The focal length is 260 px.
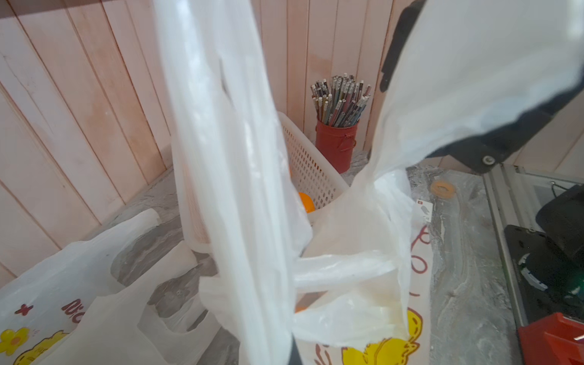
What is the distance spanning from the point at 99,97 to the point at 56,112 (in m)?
0.078

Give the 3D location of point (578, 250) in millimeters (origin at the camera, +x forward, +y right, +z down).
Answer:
(349, 370, 83)

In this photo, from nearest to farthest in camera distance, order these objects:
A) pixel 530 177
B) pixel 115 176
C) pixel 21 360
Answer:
pixel 21 360
pixel 115 176
pixel 530 177

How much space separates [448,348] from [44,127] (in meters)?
0.680

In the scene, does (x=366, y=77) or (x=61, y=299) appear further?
(x=366, y=77)

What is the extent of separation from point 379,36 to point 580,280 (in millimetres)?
523

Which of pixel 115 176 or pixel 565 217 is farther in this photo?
pixel 115 176

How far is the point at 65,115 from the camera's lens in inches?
16.71

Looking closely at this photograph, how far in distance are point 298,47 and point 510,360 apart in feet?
2.216

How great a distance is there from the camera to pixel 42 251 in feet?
1.387

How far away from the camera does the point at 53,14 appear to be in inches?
15.22

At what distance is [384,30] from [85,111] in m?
0.621

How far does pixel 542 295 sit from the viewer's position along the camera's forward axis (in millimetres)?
395

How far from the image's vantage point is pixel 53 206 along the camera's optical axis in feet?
1.408

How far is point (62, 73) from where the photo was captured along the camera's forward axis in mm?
410

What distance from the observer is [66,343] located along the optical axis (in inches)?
11.94

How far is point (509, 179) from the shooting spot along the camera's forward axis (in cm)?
60.9

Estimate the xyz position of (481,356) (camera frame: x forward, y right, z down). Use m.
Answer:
(0.340, 0.245, 0.212)

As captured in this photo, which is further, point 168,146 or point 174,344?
point 168,146

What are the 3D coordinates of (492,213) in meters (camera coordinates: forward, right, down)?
(0.531, 0.398, 0.058)

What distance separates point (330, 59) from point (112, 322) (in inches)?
25.71

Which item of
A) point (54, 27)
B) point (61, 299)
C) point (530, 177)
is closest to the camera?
point (61, 299)

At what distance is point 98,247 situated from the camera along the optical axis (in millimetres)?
421
